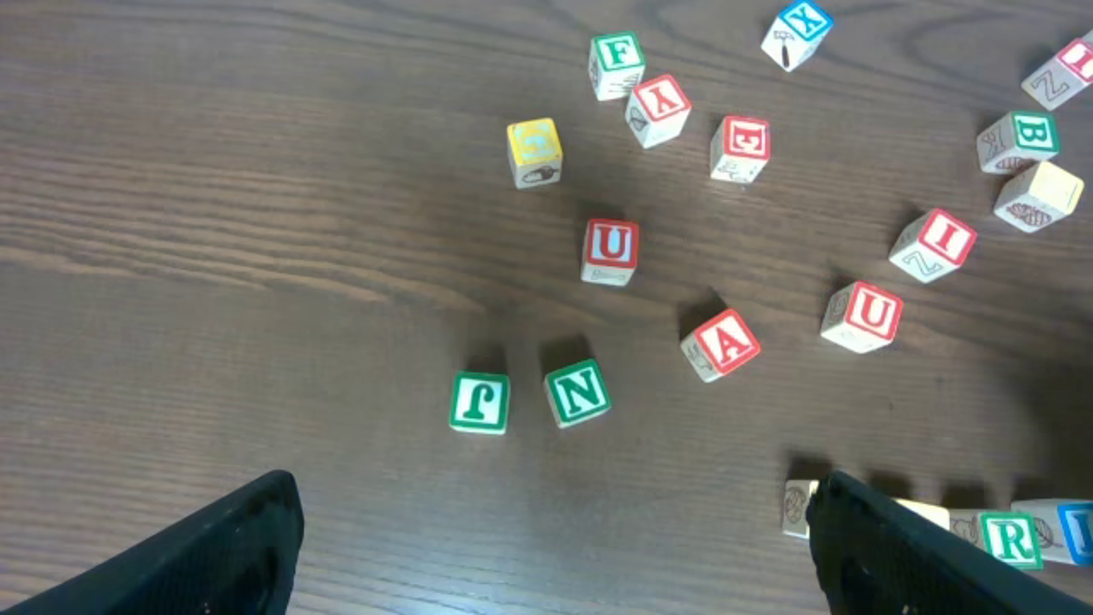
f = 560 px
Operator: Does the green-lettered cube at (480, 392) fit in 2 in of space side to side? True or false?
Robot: true
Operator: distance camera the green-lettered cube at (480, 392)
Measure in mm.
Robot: about 302 mm
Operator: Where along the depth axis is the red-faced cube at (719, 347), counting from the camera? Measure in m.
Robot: about 0.316 m
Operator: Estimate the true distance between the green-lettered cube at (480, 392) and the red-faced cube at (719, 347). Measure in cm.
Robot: about 13.7 cm
